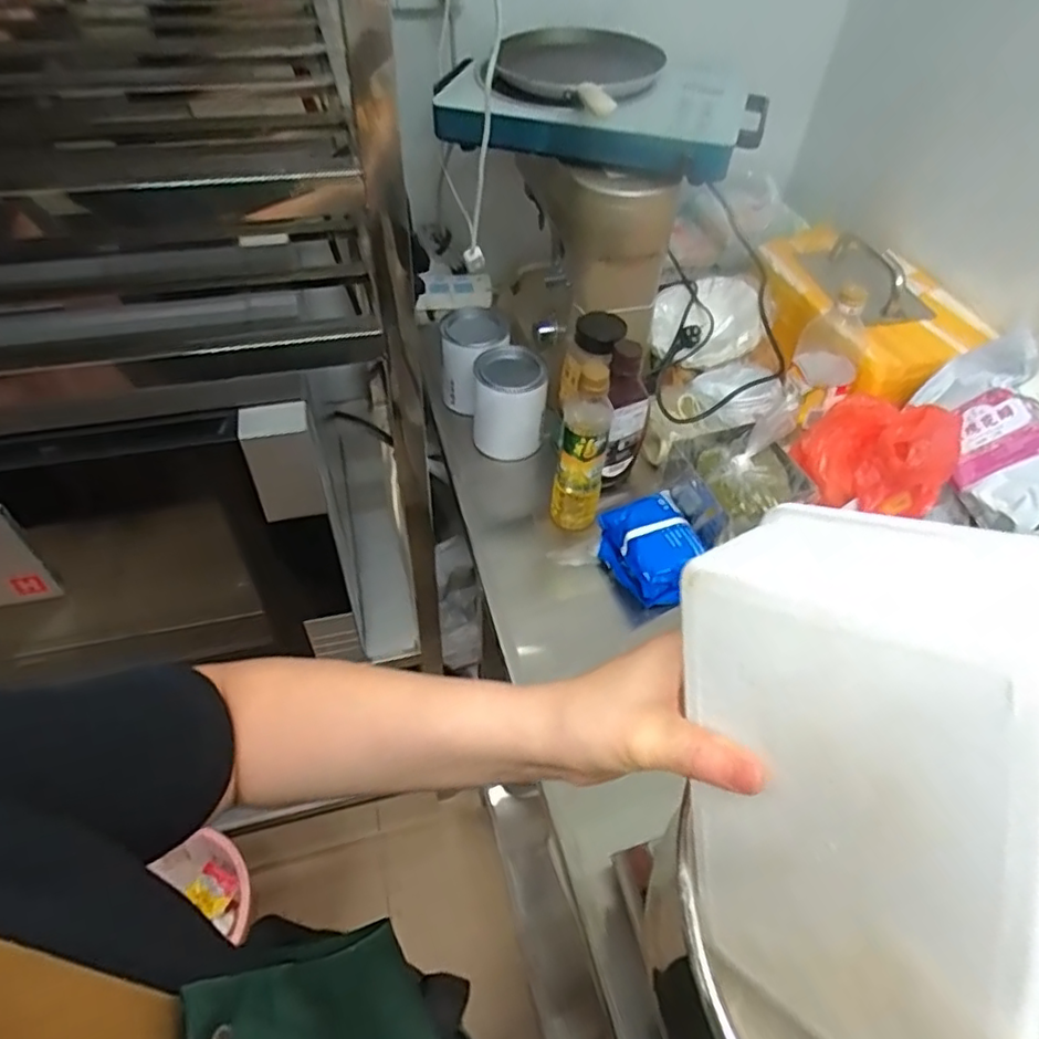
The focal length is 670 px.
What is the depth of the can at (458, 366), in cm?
101.0
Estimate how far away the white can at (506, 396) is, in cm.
94.9
